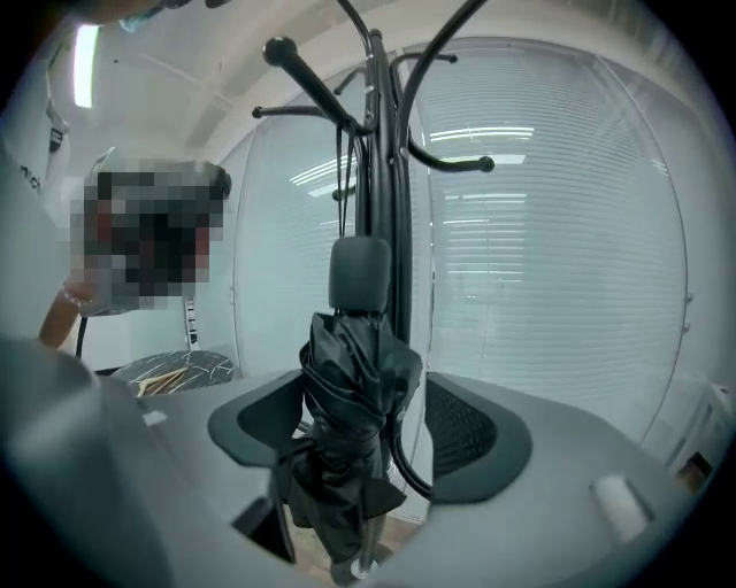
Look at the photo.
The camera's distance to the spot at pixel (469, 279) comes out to 46.1 centimetres.
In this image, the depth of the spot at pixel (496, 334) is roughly 43.1 centimetres.
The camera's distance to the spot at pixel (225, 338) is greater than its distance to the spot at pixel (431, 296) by 51.9 centimetres.
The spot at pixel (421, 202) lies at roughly 49.5 centimetres from the camera.
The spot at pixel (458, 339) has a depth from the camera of 48.0 centimetres.
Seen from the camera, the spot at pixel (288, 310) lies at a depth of 74.2 centimetres.
